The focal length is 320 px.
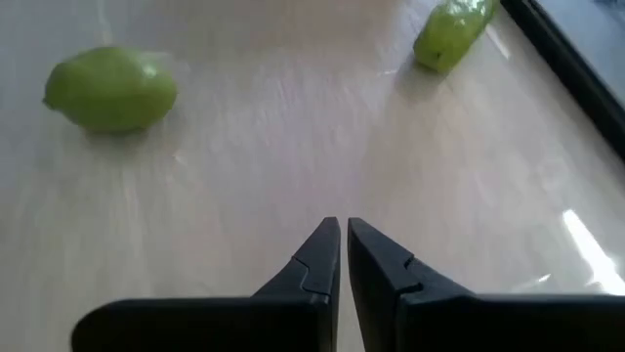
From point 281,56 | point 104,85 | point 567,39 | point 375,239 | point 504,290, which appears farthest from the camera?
point 567,39

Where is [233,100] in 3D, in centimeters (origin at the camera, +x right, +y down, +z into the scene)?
(-5.7, -5.2, 21.3)

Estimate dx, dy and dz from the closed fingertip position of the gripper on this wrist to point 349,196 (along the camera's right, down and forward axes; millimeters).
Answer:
(9, -6, 93)

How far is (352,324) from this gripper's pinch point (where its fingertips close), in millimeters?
86

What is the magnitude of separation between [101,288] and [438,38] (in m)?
0.267

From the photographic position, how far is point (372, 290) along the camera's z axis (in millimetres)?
74

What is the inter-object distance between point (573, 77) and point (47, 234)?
1.336 feet

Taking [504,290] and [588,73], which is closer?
[504,290]

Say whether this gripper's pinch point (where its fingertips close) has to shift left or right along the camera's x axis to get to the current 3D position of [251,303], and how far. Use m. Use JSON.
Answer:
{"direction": "left", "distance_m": 0.018}

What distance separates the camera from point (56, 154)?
175mm

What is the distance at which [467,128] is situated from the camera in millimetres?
247

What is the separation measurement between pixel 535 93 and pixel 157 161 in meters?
0.313

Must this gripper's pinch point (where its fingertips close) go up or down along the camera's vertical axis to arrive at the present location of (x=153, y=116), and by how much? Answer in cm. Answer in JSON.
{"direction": "up", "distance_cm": 5.2}

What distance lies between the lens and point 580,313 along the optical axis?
0.116 feet

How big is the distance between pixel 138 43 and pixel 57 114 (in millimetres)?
71

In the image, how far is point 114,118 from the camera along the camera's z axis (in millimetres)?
166

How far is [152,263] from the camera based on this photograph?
0.162 m

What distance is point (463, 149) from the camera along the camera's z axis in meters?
0.238

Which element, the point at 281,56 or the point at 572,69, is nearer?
the point at 281,56

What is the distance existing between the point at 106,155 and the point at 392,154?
17.8 centimetres

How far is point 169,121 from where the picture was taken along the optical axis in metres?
0.197

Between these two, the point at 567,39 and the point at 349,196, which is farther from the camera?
the point at 567,39

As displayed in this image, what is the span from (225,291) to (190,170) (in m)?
0.073

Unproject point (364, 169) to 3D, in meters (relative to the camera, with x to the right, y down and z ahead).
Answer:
(0.031, -0.005, 0.212)

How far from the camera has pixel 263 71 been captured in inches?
9.02

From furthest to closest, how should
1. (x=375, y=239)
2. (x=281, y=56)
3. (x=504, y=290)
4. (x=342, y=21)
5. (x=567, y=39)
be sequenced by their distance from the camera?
(x=567, y=39) → (x=342, y=21) → (x=281, y=56) → (x=504, y=290) → (x=375, y=239)

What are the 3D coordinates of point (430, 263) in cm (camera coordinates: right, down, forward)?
(6.9, 5.3, 19.4)
